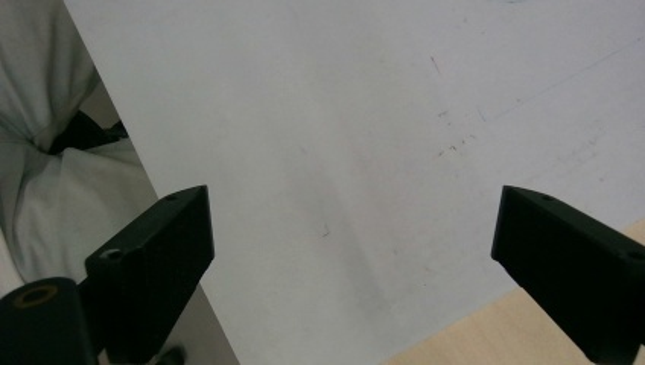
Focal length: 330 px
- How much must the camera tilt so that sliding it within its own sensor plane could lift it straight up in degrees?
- 86°
